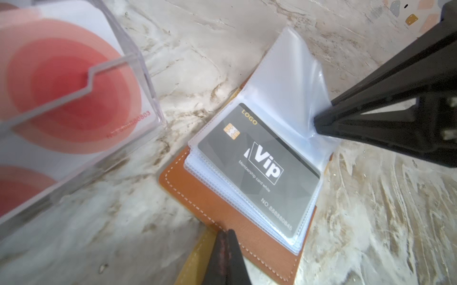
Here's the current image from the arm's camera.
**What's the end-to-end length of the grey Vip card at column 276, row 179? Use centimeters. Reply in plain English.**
The true length of the grey Vip card at column 276, row 179, not its pixel size, is 8.5 cm.

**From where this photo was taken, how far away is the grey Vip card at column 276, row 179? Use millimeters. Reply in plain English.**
Seen from the camera, the grey Vip card at column 276, row 179 lies at a depth of 116 mm.

